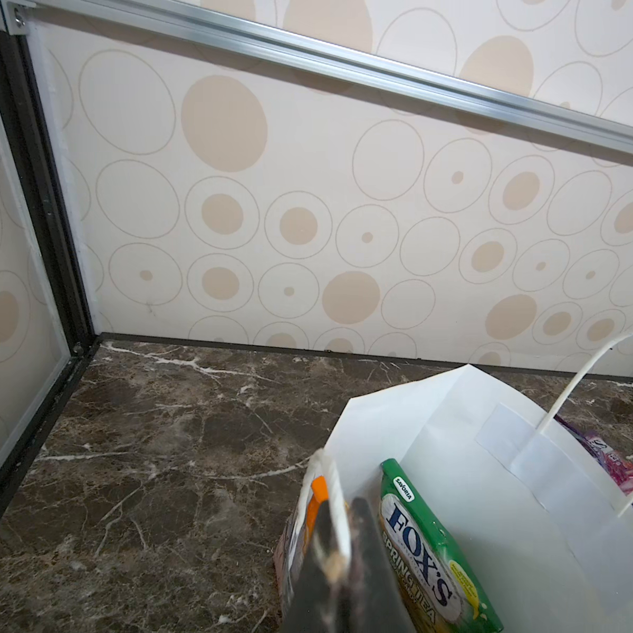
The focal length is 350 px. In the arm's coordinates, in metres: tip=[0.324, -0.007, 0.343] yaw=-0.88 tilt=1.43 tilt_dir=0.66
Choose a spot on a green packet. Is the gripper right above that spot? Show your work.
Green packet: pixel (440, 601)
Going straight down, the gripper lands: below the image
Error right in the image ≈ 0.107 m
Error up in the image ≈ 0.045 m
Image right, in the arm's axes = (cos(yaw), sin(yaw)) = (cos(-0.88), sin(-0.88)) = (0.637, -0.771)
Image up, in the arm's axes = (-sin(yaw), cos(yaw)) = (0.771, 0.637)
Move = error right * image right + error up * image up = 0.107 * (0.637, -0.771) + 0.045 * (0.771, 0.637) = (0.103, -0.054) m
Target = tip + move = (0.324, -0.007) + (0.103, -0.054) = (0.427, -0.061) m
Length of the move = sqrt(0.103^2 + (-0.054)^2) = 0.116 m
Lined up (within 0.02 m)? 0.116 >= 0.02, so no
